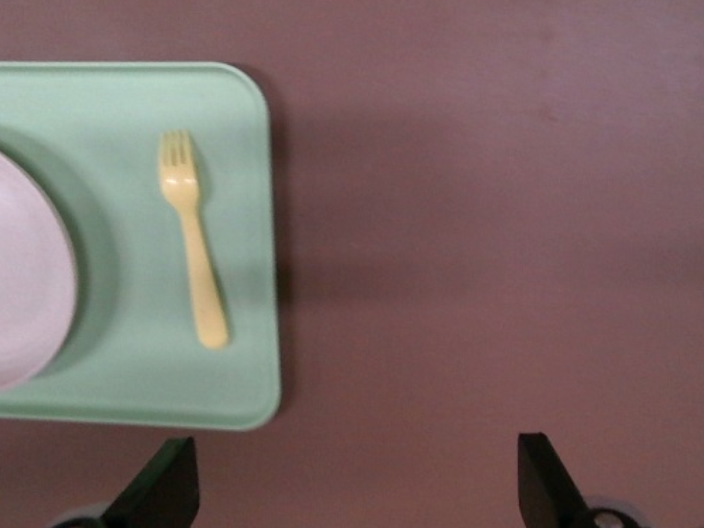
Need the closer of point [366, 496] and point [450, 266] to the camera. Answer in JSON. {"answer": "point [450, 266]"}
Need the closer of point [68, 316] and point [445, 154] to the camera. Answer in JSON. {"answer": "point [445, 154]"}
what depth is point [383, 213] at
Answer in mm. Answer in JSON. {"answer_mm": 372}
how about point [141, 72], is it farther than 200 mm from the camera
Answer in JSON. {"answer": true}
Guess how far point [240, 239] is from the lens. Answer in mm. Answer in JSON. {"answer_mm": 390}
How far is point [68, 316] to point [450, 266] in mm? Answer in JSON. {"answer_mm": 278}
